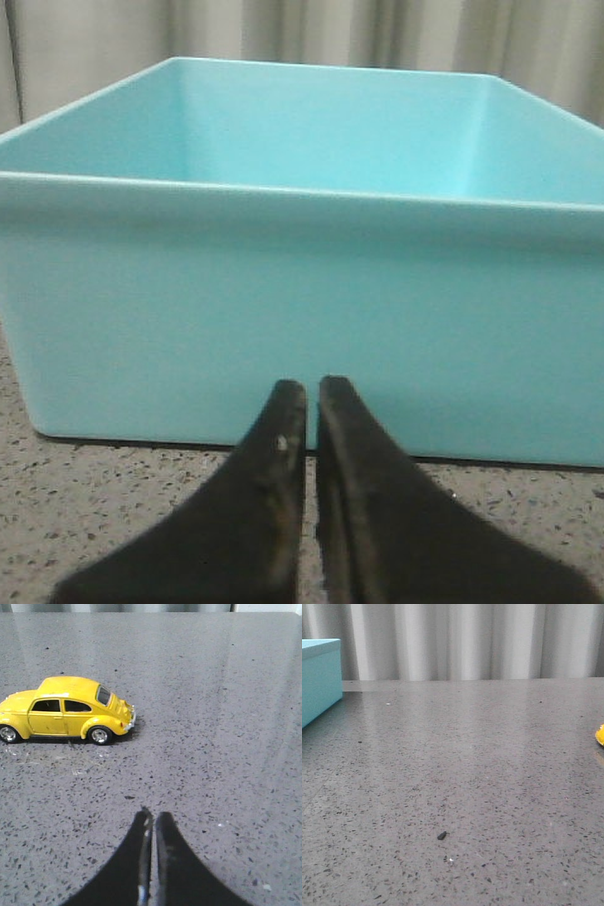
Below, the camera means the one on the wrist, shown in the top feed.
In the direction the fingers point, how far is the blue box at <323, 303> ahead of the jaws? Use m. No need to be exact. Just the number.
0.08

